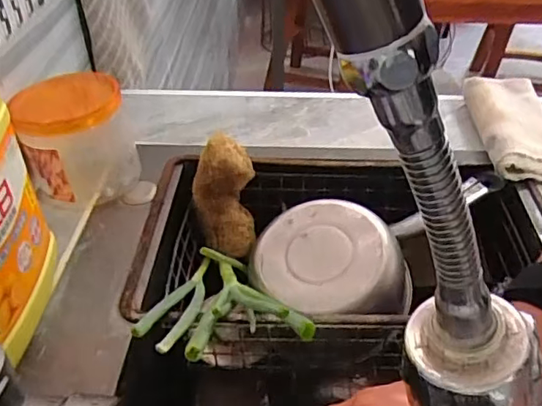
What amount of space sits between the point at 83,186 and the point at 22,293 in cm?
18.7

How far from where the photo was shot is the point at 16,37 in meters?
0.538

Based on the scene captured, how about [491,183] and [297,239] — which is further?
[491,183]

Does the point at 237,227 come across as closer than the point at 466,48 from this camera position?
Yes

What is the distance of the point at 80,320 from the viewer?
44.3 centimetres

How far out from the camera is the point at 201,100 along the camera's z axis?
722 millimetres

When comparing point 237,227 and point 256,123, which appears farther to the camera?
point 256,123

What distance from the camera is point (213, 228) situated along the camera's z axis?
577 millimetres

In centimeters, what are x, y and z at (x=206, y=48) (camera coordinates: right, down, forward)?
(-19.4, -46.6, 167.6)

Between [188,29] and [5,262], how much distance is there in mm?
1305

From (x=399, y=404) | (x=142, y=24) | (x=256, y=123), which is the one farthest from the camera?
(x=142, y=24)

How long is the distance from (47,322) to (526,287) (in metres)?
0.353

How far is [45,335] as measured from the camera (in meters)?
0.437

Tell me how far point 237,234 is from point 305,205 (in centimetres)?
9.3

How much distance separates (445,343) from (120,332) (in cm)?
30.4

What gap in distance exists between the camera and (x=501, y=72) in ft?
7.689

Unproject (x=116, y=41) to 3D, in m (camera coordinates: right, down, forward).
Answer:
(-0.195, -0.204, 0.708)

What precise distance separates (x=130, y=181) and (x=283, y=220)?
0.166 m

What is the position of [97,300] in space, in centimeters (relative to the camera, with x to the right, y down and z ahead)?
(-14.1, 7.9, 46.1)

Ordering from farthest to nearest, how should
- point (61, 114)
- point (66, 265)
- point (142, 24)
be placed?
point (142, 24)
point (61, 114)
point (66, 265)

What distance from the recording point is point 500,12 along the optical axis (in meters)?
1.210

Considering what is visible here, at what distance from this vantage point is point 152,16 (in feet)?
2.544

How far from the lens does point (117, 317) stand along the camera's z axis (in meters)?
0.444
